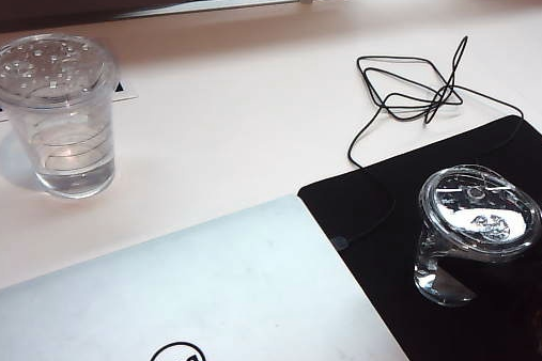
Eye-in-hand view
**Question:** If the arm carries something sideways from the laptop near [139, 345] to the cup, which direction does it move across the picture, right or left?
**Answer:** Left

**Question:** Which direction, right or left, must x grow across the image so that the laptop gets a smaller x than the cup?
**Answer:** Left

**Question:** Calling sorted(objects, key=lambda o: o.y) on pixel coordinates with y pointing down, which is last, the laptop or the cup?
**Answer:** The laptop

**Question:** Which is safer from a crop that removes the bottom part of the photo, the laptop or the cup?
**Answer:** The cup

